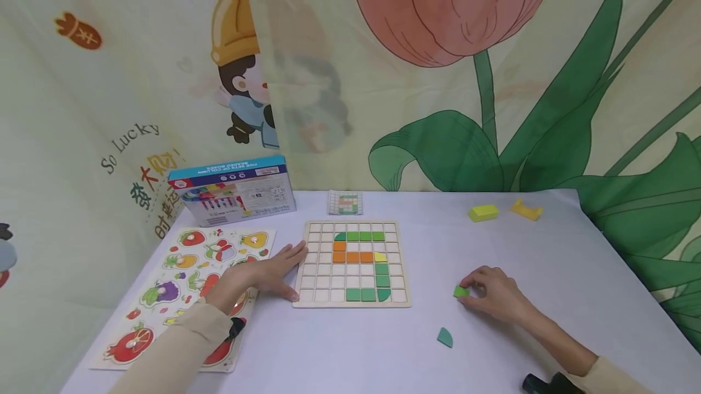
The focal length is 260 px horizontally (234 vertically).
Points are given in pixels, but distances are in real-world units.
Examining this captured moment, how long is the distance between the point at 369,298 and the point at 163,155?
0.645 m

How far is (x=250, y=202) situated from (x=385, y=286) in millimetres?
356

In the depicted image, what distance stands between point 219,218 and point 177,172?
144 millimetres

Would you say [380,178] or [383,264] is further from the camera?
[380,178]

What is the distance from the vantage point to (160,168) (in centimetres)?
67.4

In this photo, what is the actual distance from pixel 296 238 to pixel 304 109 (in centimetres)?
30.9

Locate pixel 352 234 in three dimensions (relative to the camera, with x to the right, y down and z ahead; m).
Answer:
(0.001, 0.095, 0.594)

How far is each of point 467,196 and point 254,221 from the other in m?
0.555

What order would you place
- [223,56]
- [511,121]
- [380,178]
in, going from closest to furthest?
[223,56] → [511,121] → [380,178]

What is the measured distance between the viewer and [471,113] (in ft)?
1.740

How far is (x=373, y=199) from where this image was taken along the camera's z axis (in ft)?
2.243

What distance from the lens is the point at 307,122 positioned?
55.0 centimetres

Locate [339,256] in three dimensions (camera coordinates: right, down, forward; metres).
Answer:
(-0.026, 0.140, 0.550)

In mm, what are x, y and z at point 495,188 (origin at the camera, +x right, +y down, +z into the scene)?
(389, -28, 697)

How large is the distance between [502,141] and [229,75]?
1.961 feet

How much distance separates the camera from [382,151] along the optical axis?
614 mm

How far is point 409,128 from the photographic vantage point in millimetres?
570

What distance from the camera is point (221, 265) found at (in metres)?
0.531

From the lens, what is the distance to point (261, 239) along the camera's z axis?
578 millimetres

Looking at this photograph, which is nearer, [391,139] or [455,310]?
[455,310]

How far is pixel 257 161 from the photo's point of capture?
0.543m

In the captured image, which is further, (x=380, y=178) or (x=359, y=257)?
(x=380, y=178)

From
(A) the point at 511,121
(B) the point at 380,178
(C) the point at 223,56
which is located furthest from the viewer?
(B) the point at 380,178
